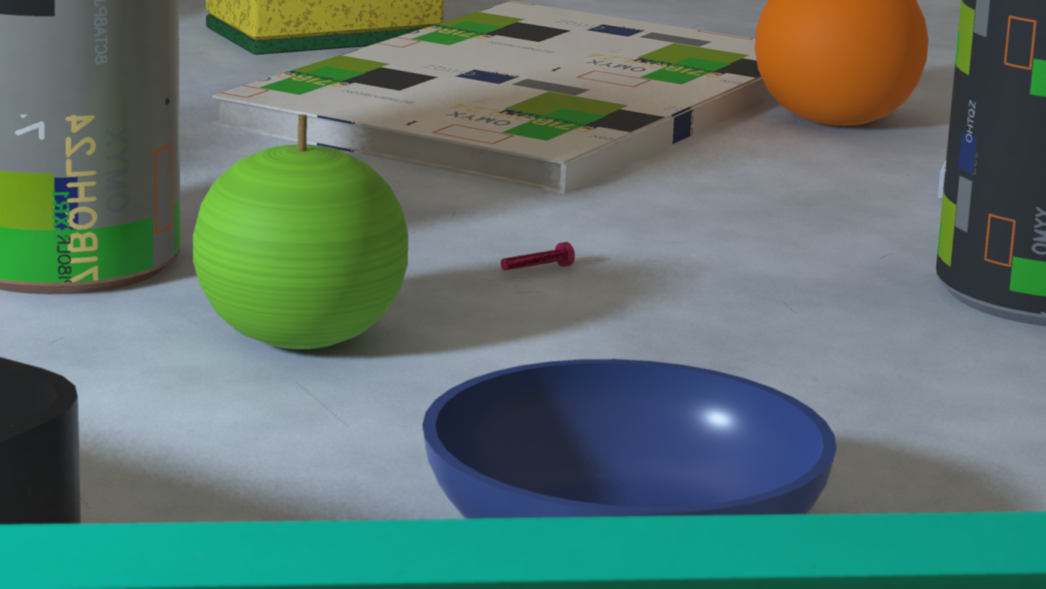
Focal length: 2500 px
Operator: How far from the camera would you say the point at (203, 228) is? Measure in inches. Reply in plain English.
Robot: The camera is 27.2 in from the point at (203, 228).
Operator: I want to know how far the sponge at (317, 22) is from the camera. Measure in inches. Reply in plain English.
Robot: I'd estimate 41.6 in.
Operator: What's the distance to the bowl at (624, 443) from the camera position? Measure in inches. Reply in plain English.
Robot: Its depth is about 24.4 in.
Operator: The sponge at (317, 22) and the point at (654, 42): distance? Measure in inches. Reply in plain English.
Robot: Close to 5.6 in.
Operator: What's the camera depth reading for the book at (512, 94)? Measure in inches. Reply in plain English.
Robot: Depth: 37.5 in.
Operator: What distance is the bolt at (541, 258) from the camera at? Measure in inches. Reply in plain English.
Robot: Around 30.8 in.
Operator: Depth estimate for the point at (819, 184), please. Measure in inches. Reply in plain English.
Robot: Maybe 35.1 in.
